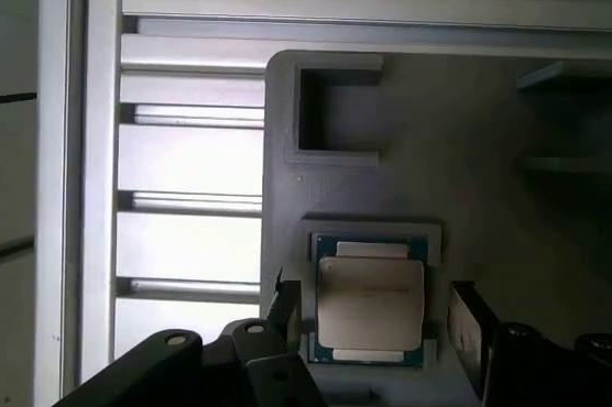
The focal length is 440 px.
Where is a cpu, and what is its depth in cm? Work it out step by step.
Position in the image: (370, 303)
Opposite edges: (371, 364), (375, 236)
Span in the image = sqrt((375 - 371)**2 + (364 - 236)**2) = 128 px
Actual span ~ 5.3 cm
Distance = focal length * actual span / span in the image = 440 * 5.3 / 128 = 18.2 cm
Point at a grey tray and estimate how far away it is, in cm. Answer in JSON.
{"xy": [484, 201], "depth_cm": 18.6}
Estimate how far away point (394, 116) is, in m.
0.186
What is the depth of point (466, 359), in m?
0.128
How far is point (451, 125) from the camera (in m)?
0.186
